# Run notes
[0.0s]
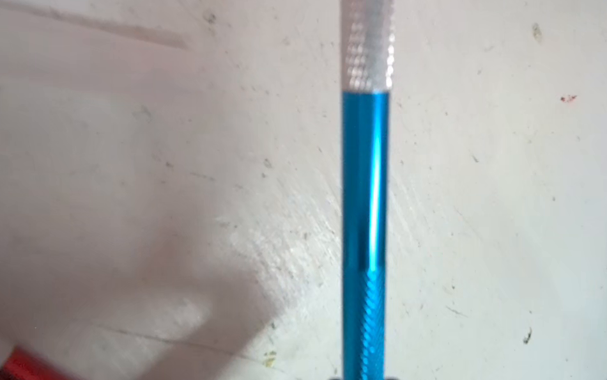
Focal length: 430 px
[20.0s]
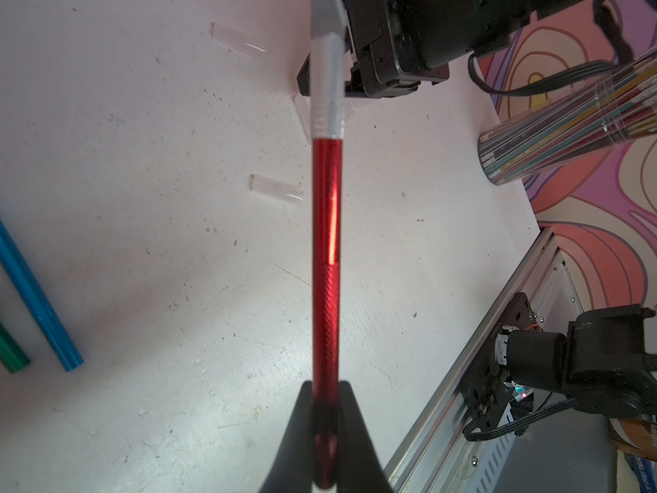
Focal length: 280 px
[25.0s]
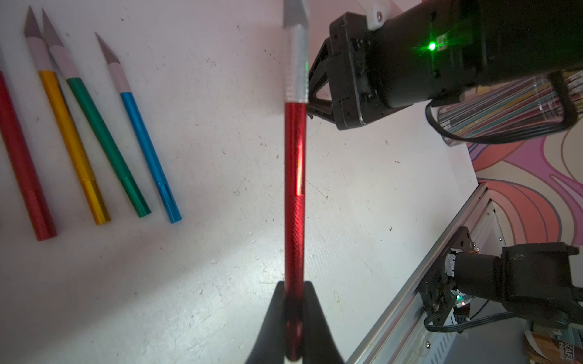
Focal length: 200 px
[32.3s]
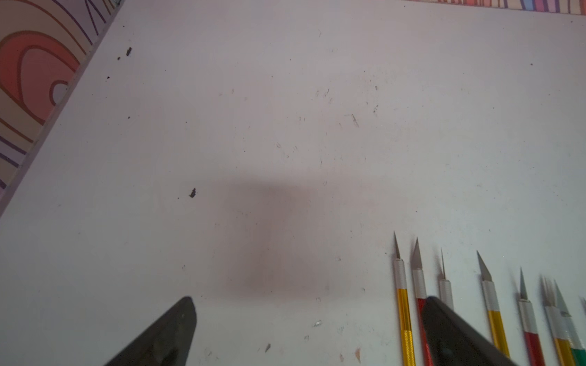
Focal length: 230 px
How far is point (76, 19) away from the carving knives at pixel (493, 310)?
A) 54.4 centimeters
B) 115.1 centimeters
A)
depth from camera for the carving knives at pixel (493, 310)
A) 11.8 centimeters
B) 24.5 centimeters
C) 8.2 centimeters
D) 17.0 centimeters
D)
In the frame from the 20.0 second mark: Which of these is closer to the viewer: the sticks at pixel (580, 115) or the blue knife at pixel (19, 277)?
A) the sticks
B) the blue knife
B)
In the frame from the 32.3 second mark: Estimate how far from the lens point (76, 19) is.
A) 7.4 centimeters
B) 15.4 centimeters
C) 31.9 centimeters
C)
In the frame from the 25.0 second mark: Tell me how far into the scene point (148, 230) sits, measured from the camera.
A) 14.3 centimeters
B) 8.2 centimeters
A)
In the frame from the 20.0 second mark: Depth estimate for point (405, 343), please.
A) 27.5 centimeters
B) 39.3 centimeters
A)
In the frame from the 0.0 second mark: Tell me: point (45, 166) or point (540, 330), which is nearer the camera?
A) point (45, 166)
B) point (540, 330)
A)
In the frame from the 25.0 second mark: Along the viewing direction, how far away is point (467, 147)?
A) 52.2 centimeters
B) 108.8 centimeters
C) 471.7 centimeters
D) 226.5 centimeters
A)
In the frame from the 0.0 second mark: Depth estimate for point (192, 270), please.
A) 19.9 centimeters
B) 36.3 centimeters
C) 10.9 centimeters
C)
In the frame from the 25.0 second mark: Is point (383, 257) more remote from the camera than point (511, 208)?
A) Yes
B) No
B)
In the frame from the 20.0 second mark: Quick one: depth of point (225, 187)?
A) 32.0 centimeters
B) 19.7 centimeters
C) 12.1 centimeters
B)
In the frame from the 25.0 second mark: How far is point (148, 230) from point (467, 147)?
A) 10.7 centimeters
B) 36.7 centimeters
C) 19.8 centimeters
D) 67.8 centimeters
D)
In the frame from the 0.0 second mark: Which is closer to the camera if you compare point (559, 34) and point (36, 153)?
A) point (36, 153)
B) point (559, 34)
A)
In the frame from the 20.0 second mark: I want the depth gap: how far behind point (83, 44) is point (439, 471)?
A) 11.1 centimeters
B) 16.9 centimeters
A)
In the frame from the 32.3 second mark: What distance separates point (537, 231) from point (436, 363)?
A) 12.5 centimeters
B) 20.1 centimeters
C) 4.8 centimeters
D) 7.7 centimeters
B)
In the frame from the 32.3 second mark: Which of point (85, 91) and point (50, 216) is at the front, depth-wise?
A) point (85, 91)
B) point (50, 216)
B)
